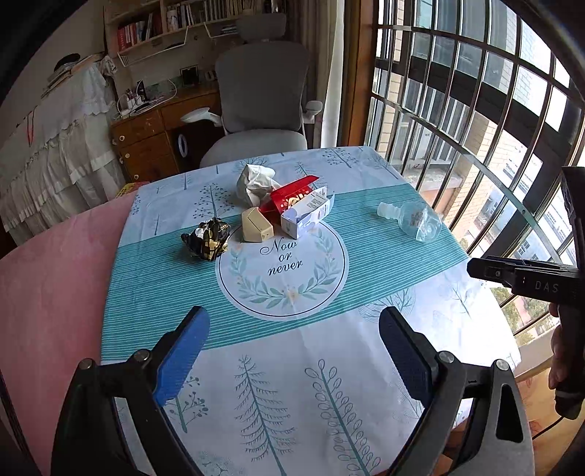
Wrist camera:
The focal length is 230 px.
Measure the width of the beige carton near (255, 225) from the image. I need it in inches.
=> That'd be about 1.8 inches.
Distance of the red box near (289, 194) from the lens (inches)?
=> The red box near (289, 194) sits about 14.1 inches away.
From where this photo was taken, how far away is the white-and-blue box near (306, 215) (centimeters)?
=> Somewhere near 34.8 centimeters.
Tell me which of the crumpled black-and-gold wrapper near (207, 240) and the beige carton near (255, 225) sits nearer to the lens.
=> The crumpled black-and-gold wrapper is closer to the camera.
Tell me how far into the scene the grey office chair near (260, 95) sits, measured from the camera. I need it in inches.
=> About 36.4 inches.
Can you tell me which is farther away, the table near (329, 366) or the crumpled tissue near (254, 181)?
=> The crumpled tissue lies farther out.
